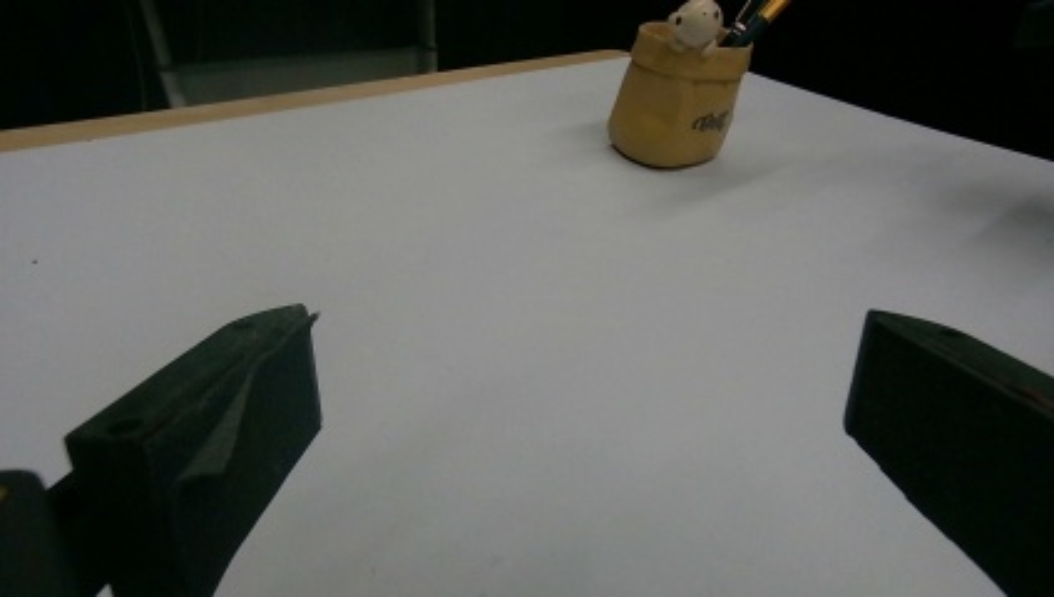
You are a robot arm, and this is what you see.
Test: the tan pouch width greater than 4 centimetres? Yes
